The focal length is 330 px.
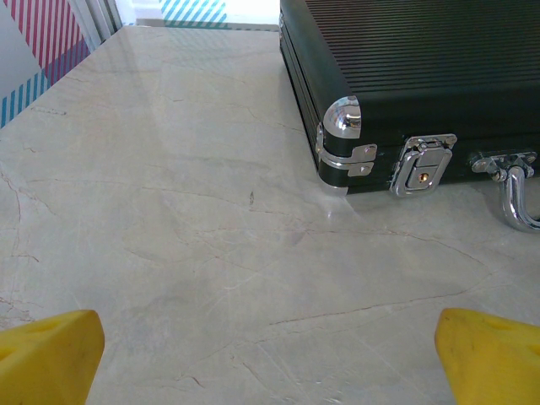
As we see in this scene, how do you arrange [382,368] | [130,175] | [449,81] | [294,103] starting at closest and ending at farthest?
[382,368], [449,81], [130,175], [294,103]

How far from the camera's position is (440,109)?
16.0cm

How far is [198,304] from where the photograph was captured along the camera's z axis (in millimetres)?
164

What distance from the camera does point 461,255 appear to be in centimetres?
17.8

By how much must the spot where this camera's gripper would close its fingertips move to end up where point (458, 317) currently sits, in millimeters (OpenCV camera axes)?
(49, -6, -9)

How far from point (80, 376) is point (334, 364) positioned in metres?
0.101

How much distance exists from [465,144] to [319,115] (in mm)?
78

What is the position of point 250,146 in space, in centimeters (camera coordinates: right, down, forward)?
(-1.1, -4.2, 24.5)

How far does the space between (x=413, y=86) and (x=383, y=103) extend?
23mm

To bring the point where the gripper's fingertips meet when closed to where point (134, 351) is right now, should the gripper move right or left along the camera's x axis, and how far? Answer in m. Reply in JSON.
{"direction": "left", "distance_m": 0.060}

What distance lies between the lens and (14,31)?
336 millimetres

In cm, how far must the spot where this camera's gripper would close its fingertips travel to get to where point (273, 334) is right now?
6.6

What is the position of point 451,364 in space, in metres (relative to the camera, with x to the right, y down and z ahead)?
(0.050, 0.043, 0.088)

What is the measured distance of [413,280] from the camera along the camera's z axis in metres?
0.169

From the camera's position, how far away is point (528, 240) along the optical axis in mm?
183

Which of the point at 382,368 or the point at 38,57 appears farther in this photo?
the point at 38,57

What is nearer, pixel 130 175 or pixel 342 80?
pixel 342 80

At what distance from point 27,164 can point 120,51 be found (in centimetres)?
18.8

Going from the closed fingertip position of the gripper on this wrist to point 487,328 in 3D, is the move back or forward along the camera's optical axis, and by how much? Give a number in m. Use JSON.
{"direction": "back", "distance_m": 0.017}

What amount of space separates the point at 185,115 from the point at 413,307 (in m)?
0.219

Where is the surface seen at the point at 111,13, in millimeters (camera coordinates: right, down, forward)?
(-201, -250, 430)

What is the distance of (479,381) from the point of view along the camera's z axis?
77 mm

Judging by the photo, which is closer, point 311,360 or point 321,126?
point 311,360

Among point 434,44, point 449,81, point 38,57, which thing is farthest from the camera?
point 38,57

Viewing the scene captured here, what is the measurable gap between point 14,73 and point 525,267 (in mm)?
462

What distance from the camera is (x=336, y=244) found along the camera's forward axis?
0.185 meters

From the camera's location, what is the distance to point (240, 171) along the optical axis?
0.746ft
